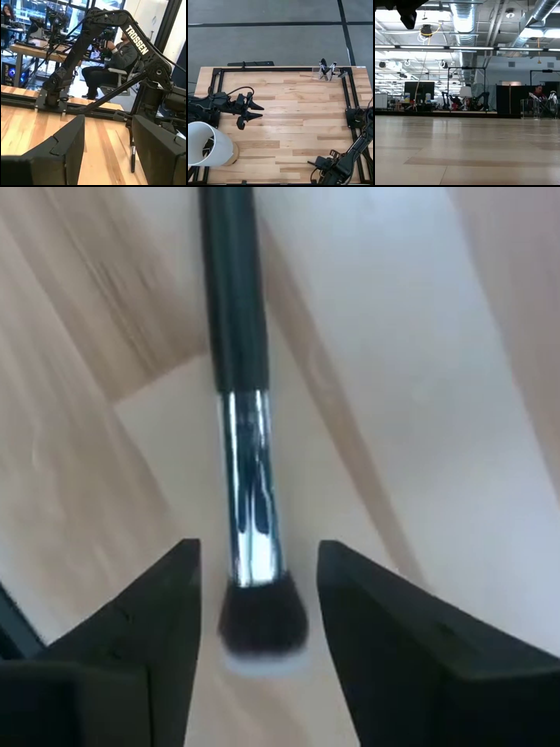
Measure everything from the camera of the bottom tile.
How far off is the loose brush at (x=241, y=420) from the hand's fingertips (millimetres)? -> 29 mm
